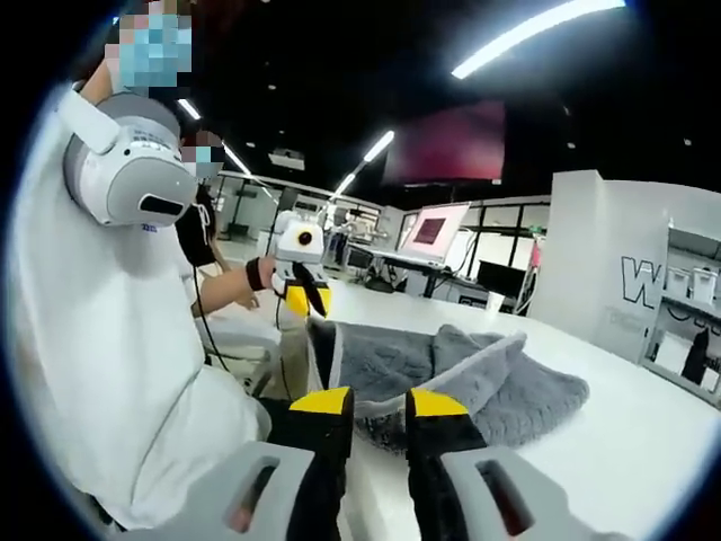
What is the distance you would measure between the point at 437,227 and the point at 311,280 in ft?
2.012

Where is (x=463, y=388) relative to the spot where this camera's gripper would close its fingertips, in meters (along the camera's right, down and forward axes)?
(0.060, 0.027, 0.036)

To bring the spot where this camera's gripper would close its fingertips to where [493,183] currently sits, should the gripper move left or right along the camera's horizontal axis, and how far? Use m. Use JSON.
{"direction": "right", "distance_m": 0.347}

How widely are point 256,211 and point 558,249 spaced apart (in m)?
5.660

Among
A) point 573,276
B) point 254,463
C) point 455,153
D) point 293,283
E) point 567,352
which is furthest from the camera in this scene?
point 573,276

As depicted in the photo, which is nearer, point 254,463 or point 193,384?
point 254,463

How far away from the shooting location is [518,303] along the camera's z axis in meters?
2.374

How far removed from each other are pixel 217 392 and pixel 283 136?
4.311 metres

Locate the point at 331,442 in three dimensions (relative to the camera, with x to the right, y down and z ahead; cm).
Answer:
(-1.3, 5.2, 6.5)

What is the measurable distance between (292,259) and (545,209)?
377.4cm

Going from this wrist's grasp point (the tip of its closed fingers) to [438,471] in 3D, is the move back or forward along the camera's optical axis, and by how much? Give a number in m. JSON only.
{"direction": "back", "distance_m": 0.078}

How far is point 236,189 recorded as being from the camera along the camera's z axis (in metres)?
4.646

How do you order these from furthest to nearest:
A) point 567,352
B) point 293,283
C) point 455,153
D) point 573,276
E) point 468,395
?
point 573,276
point 455,153
point 567,352
point 293,283
point 468,395

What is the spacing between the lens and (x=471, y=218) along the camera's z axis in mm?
4337

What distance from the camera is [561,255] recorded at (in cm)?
205.7

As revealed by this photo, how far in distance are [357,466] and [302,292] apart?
9.12 inches

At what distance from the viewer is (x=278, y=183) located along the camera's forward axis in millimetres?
4986

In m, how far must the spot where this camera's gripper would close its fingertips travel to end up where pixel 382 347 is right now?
0.122

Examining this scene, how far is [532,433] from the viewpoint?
0.471ft

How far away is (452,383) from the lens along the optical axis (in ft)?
0.521

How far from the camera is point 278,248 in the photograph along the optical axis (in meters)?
0.362

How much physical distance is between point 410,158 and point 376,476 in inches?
39.43

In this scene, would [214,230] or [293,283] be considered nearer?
[293,283]

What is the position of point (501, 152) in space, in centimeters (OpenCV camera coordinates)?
(39.4, -39.5, 57.0)

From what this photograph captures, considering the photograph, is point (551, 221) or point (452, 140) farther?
point (551, 221)

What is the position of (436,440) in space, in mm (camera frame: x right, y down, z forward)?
(22, 53, 65)

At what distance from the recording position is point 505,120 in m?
0.550
